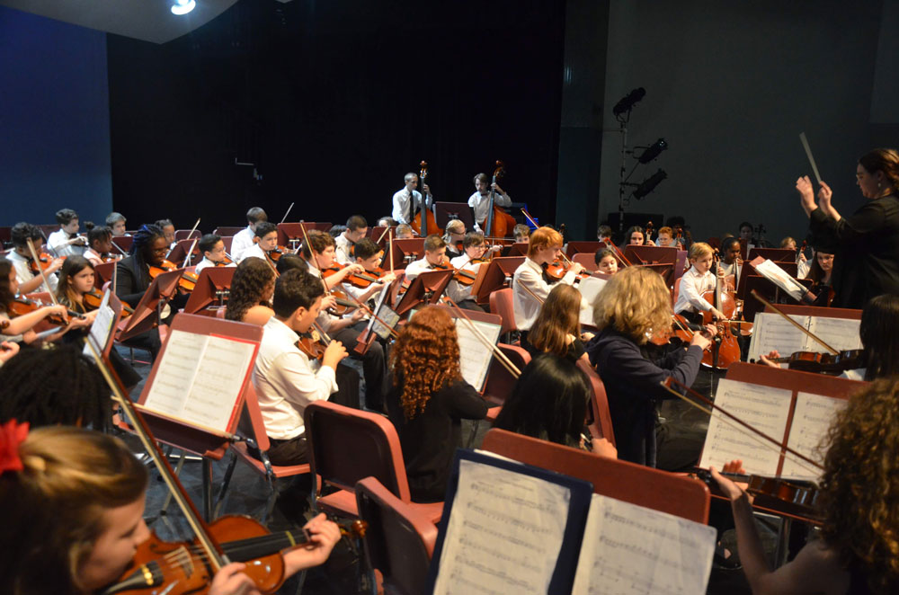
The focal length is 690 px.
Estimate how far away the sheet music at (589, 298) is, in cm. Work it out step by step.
Edges: (594, 276), (581, 324)
Physical size ≈ 33.0 cm
Size in pixels = √((594 - 581)² + (324 - 276)²) = 50 px
Distance from the camera = focal length · physical size / size in pixels = 690 · 33.0 / 50 = 455.4 cm
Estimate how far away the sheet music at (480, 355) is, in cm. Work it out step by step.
Edges: (493, 323), (478, 391)
Physical size ≈ 34.2 cm
Size in pixels = √((493 - 478)² + (391 - 323)²) = 70 px
Distance from the camera = focal length · physical size / size in pixels = 690 · 34.2 / 70 = 337.1 cm
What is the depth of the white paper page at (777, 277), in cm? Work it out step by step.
Edges: (753, 262), (802, 299)
Physical size ≈ 32.5 cm
Size in pixels = √((802 - 753)² + (299 - 262)²) = 61 px
Distance from the camera = focal length · physical size / size in pixels = 690 · 32.5 / 61 = 367.6 cm
